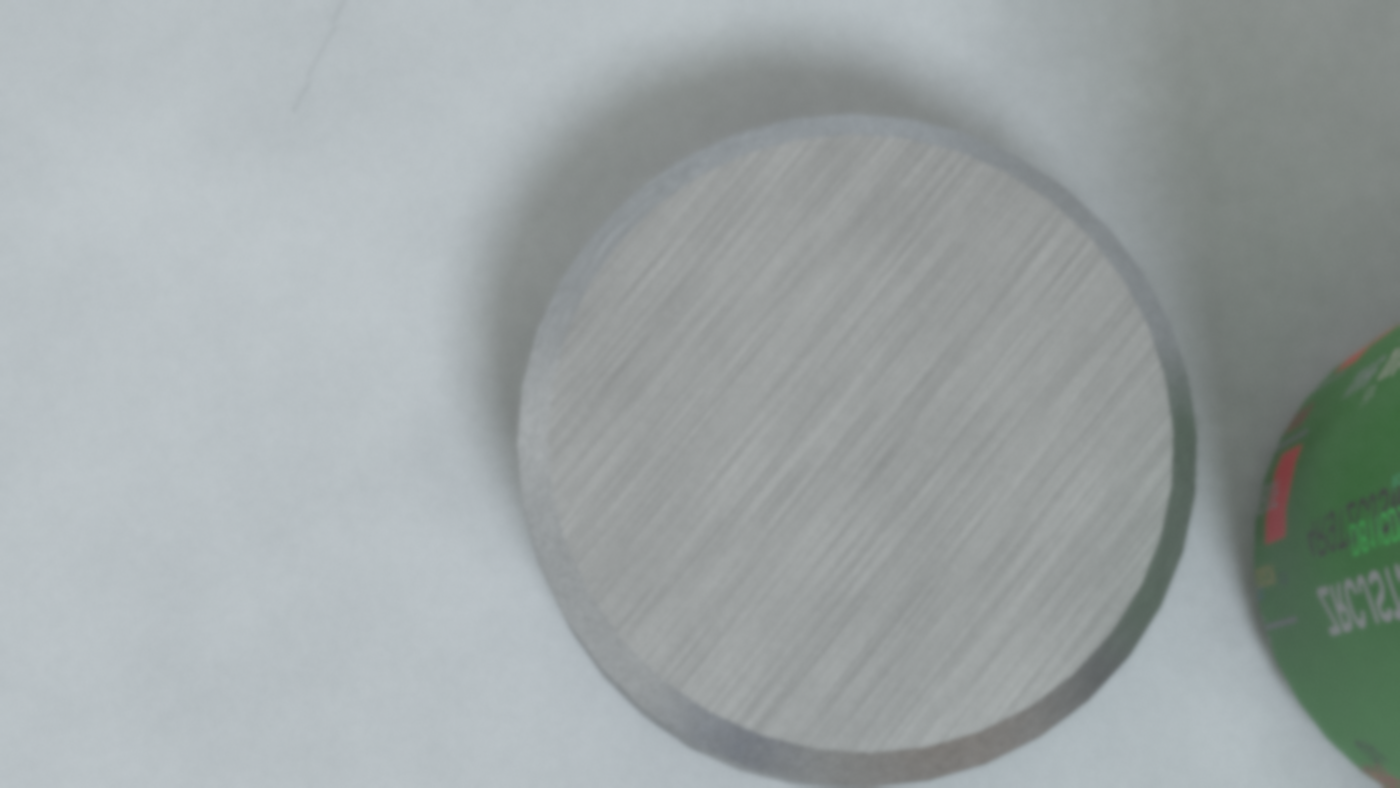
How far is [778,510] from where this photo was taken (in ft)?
0.86

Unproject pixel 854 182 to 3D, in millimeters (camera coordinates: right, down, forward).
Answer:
(19, -27, 272)

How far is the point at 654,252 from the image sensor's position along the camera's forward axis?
0.884 feet

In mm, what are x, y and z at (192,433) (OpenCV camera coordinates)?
(-70, 5, 299)

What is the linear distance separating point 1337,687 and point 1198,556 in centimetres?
3.3

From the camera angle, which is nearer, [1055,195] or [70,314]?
[1055,195]

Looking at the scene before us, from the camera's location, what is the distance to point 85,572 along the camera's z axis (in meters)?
0.30

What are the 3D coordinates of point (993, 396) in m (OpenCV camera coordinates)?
(0.036, 0.000, 0.267)

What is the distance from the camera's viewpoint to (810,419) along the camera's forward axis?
266 mm

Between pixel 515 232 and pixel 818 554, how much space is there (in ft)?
0.24

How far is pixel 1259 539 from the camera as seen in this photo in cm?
29.1

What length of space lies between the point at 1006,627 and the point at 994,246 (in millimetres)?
48

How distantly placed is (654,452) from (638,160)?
59 mm

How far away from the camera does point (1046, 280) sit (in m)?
0.27

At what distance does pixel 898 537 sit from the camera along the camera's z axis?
0.26 metres

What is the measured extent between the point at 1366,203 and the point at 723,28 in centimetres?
9.5

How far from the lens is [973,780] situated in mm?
293

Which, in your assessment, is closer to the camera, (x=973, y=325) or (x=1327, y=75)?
(x=973, y=325)

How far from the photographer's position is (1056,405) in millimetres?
267

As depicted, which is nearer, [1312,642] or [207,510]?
[1312,642]

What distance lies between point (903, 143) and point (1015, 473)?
0.04m
